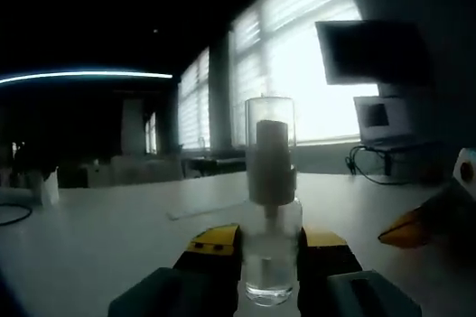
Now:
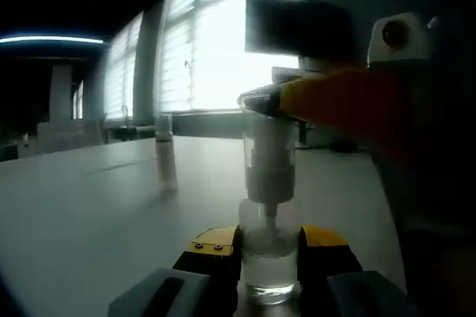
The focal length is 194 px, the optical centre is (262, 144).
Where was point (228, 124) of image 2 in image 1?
[310, 156]
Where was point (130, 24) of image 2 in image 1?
[198, 59]
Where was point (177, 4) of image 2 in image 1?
[242, 37]
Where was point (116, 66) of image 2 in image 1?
[188, 99]
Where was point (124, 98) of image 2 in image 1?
[200, 130]
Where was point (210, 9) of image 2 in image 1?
[277, 40]
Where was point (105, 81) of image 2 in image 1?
[178, 114]
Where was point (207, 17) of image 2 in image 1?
[275, 48]
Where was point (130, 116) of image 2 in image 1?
[207, 148]
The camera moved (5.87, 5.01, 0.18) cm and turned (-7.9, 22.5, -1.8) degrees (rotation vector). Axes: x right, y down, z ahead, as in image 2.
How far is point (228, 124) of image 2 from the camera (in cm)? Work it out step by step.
Match in image 1: (310, 156)
Lens distortion: small
With the camera's turn undone = (310, 156) rotated by (7.9, -22.5, 1.8) degrees = (233, 129)
Shift in x = 233 − 228 = 5 px, too small to triangulate
Depth by eye ≈ 159.3 cm
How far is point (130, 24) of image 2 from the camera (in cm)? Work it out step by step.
Match in image 1: (198, 59)
Lens distortion: too large to triangulate
Depth by eye ≈ 247.3 cm
